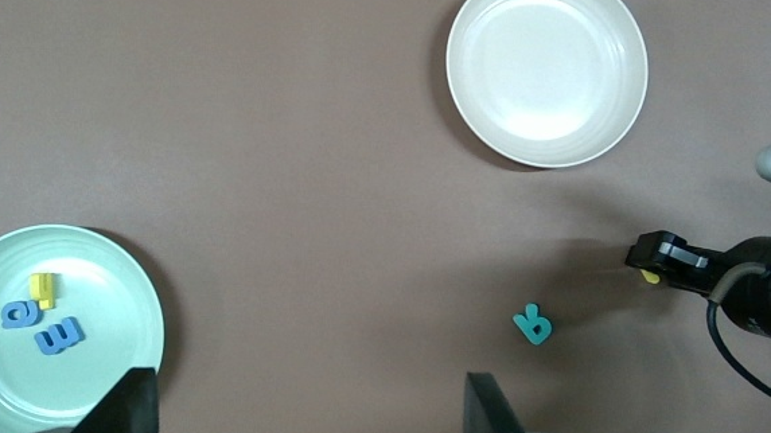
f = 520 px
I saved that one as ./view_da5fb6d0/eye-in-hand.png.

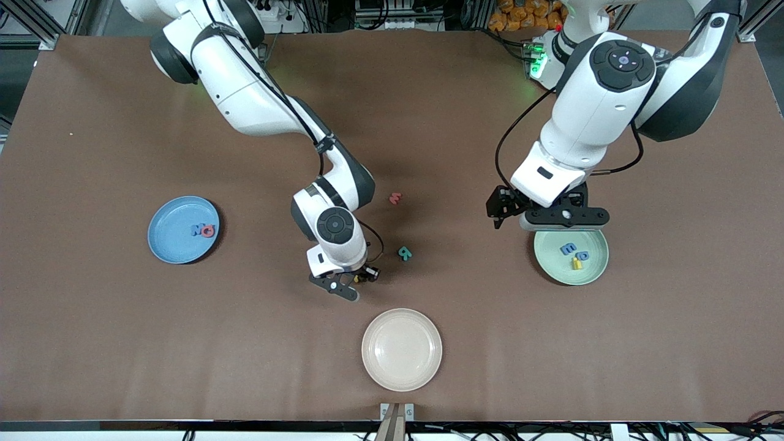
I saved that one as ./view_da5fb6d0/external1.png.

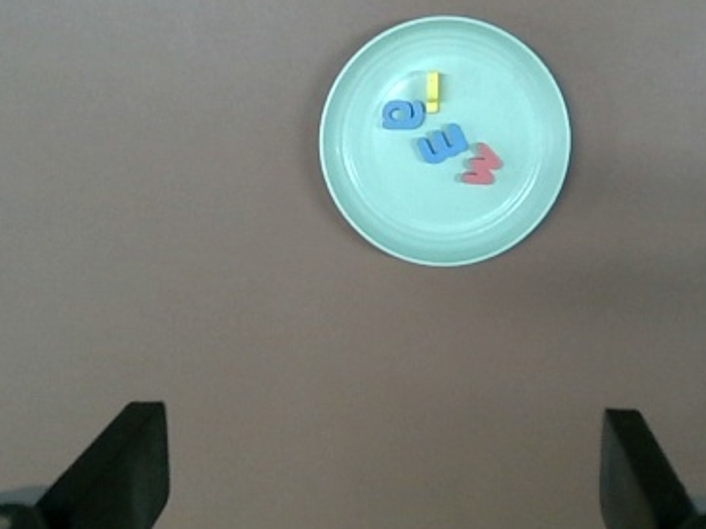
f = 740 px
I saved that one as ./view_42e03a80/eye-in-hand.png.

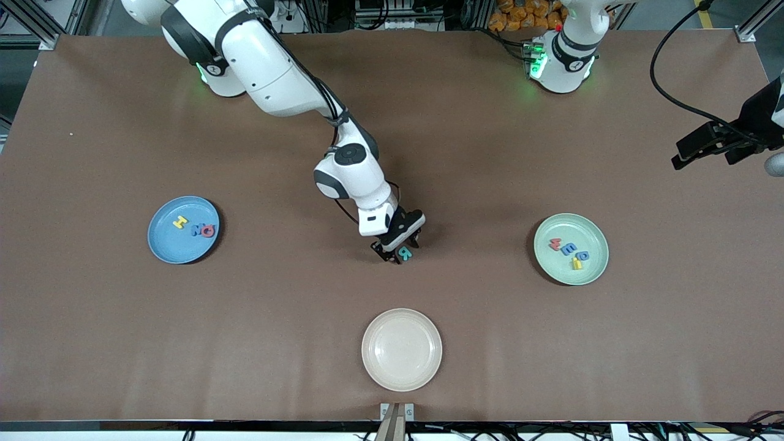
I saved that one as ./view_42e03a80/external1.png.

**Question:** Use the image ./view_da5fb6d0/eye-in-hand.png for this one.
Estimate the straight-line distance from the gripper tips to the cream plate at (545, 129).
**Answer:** 42.9 centimeters

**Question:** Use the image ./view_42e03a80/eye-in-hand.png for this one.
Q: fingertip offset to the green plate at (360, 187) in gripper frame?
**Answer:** 4.9 centimeters to the left, then 0.6 centimeters up, then 44.4 centimeters forward

